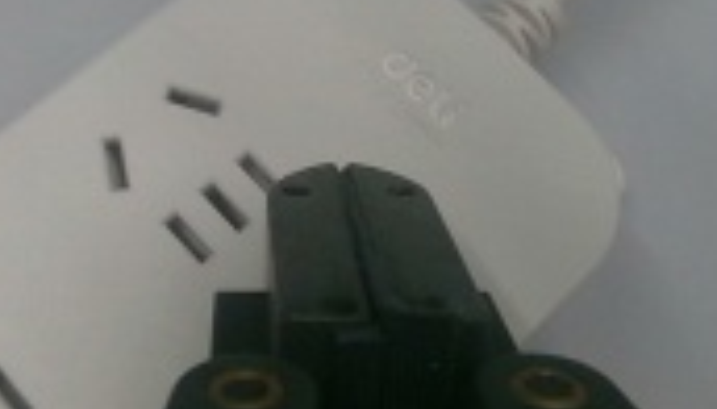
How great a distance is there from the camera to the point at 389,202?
0.092m

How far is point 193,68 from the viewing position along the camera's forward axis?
0.123 meters

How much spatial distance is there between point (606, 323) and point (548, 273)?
38mm

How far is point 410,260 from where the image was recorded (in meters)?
0.081

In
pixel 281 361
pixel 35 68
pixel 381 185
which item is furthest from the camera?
pixel 35 68

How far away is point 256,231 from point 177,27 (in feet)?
0.104

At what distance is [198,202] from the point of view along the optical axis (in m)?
0.117

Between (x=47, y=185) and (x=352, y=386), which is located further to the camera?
(x=47, y=185)

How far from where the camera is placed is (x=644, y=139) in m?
0.166

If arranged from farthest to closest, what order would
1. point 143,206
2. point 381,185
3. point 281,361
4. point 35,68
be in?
point 35,68, point 143,206, point 381,185, point 281,361

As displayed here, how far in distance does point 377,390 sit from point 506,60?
0.069 metres

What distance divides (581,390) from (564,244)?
53mm

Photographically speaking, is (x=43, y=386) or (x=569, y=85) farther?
(x=569, y=85)

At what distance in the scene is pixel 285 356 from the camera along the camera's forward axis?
75mm

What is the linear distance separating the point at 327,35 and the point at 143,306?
0.046 m

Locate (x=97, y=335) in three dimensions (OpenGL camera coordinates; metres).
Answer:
(-0.033, -0.016, -0.110)

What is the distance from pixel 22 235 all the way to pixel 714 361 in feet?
0.364

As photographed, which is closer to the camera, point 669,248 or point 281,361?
point 281,361

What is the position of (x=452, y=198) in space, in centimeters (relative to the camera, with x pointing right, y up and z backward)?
(1.2, 0.1, -12.3)

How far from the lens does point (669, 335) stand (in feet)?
0.510

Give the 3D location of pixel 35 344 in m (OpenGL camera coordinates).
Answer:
(-0.040, -0.017, -0.109)

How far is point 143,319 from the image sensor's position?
4.40 inches

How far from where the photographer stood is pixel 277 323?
75 mm
